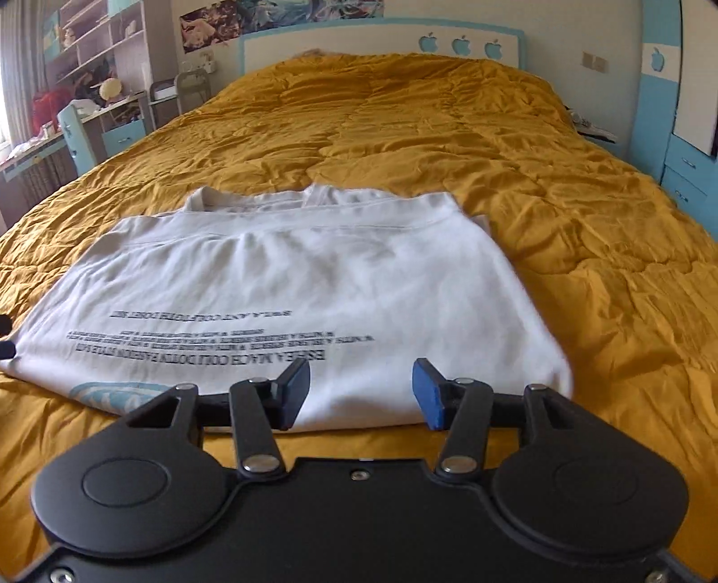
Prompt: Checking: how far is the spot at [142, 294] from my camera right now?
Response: The camera is 27.3cm from the spot at [142, 294].

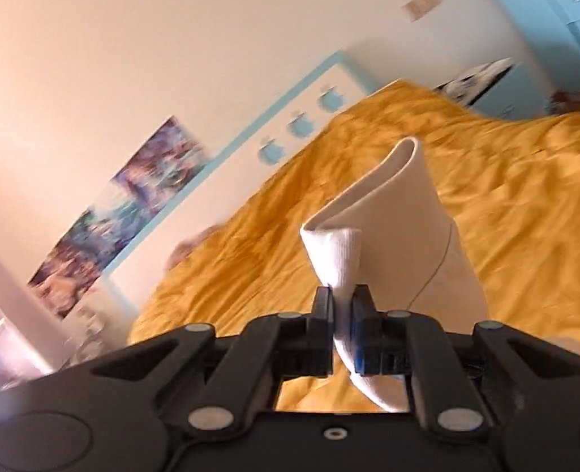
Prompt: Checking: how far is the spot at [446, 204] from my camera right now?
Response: The camera is 77.9cm from the spot at [446, 204].

